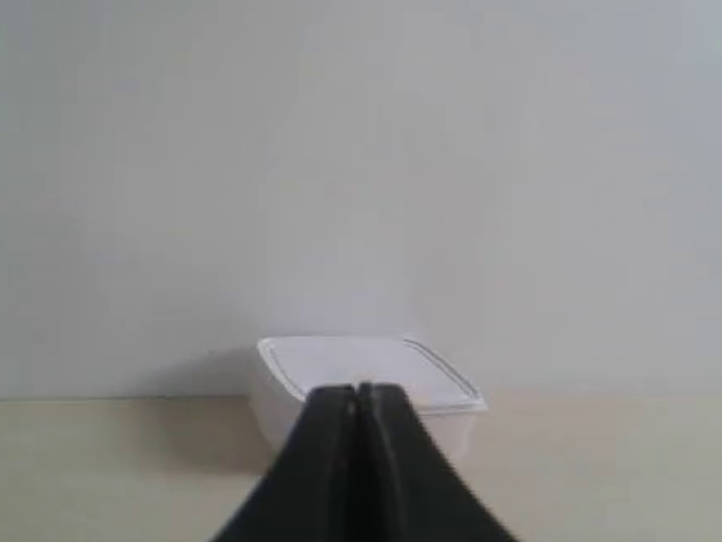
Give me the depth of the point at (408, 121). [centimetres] approximately 69.6 centimetres
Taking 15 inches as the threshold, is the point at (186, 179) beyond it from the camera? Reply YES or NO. YES
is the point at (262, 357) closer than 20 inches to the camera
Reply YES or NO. NO
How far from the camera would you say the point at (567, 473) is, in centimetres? approximately 75.2 centimetres
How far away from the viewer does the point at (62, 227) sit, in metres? approximately 0.627 metres
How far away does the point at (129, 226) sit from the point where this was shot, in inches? approximately 25.4 inches
